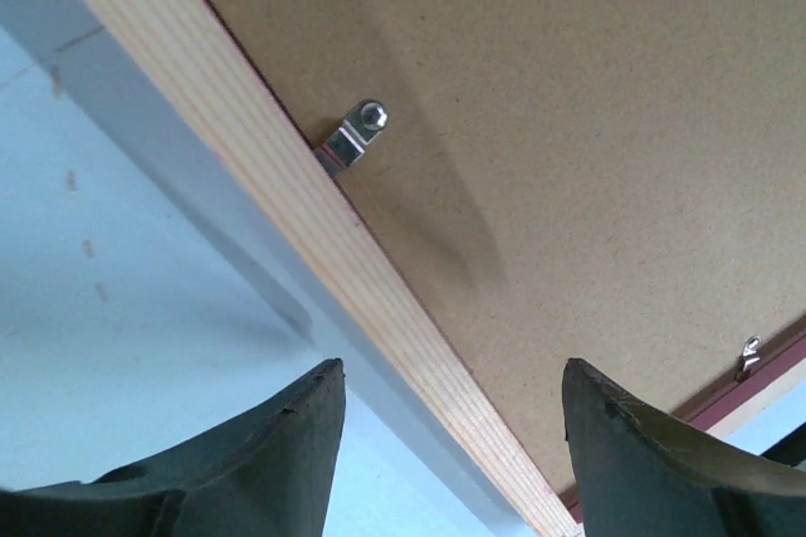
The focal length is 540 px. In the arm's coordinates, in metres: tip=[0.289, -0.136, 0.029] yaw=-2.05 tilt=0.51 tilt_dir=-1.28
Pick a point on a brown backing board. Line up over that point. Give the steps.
Brown backing board: pixel (648, 166)
Spot straight below the gripper: (451, 371)
Gap right in the image ≈ 0.073 m
Gap up in the image ≈ 0.044 m
Image right, in the arm's axes = (cos(yaw), sin(yaw)) = (cos(-2.05), sin(-2.05)) = (-0.461, -0.887)
Image up, in the arm's axes = (-sin(yaw), cos(yaw)) = (0.887, -0.461)
Move = gap right * image right + gap up * image up = 0.073 * (-0.461, -0.887) + 0.044 * (0.887, -0.461) = (0.005, -0.085) m
New position = tip + move = (0.289, -0.136) + (0.005, -0.085) = (0.294, -0.221) m
Distance to move = sqrt(0.005^2 + (-0.085)^2) = 0.085 m
Lined up to begin with (within 0.02 m)? 0.085 >= 0.02, so no
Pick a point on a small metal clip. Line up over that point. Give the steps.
Small metal clip: pixel (748, 359)
Spot straight below the gripper: (451, 371)
Gap right in the image ≈ 0.144 m
Gap up in the image ≈ -0.047 m, after correcting for the viewing angle (in raw pixels, the point is above the landing spot)
Image right, in the arm's axes = (cos(yaw), sin(yaw)) = (cos(-2.05), sin(-2.05)) = (-0.461, -0.887)
Image up, in the arm's axes = (-sin(yaw), cos(yaw)) = (0.887, -0.461)
Move = gap right * image right + gap up * image up = 0.144 * (-0.461, -0.887) + (-0.047) * (0.887, -0.461) = (-0.108, -0.106) m
New position = tip + move = (0.289, -0.136) + (-0.108, -0.106) = (0.181, -0.242) m
Distance to move = sqrt((-0.108)^2 + (-0.106)^2) = 0.151 m
Lined up to begin with (within 0.02 m)? 0.151 >= 0.02, so no
